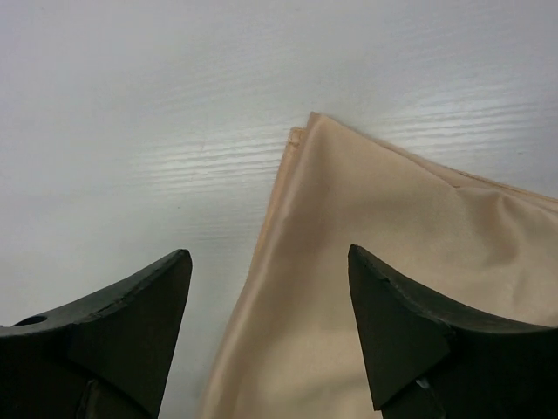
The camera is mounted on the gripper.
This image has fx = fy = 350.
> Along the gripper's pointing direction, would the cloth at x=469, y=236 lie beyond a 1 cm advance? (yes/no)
yes
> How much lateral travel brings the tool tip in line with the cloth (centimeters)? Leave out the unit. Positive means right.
11.4
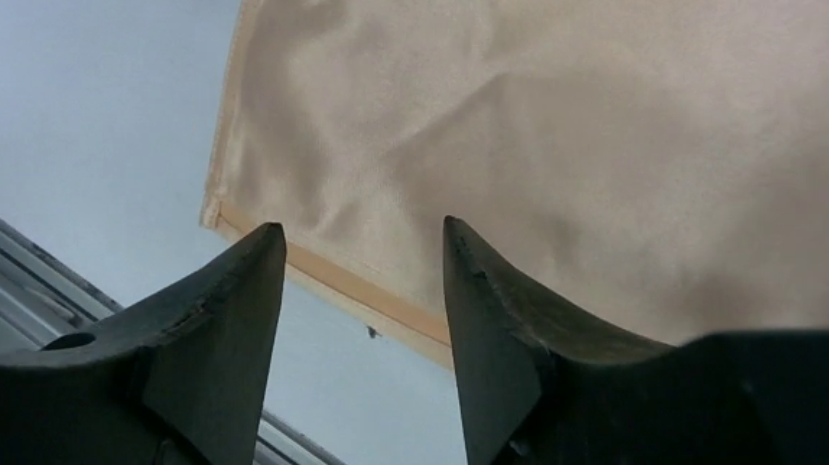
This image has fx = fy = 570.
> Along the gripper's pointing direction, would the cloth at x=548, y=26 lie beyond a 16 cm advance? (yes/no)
no
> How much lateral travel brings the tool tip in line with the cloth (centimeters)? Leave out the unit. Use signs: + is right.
6.1
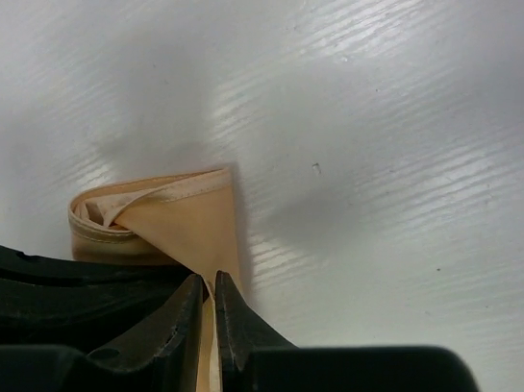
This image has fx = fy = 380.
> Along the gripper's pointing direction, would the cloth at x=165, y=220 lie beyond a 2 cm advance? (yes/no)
yes
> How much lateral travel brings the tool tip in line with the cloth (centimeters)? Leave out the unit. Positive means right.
-1.9
